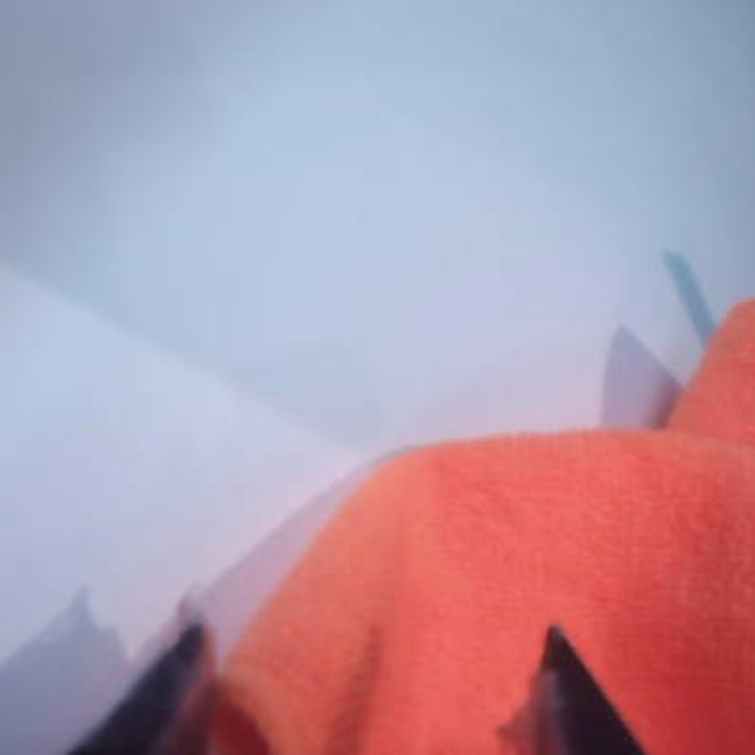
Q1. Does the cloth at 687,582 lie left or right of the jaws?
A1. Confirmed: right.

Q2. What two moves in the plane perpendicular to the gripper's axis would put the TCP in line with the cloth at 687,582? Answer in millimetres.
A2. You'd move 50 millimeters right and 37 millimeters down.

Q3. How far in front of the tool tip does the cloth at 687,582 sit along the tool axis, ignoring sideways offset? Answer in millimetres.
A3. Around 48 millimeters to go.

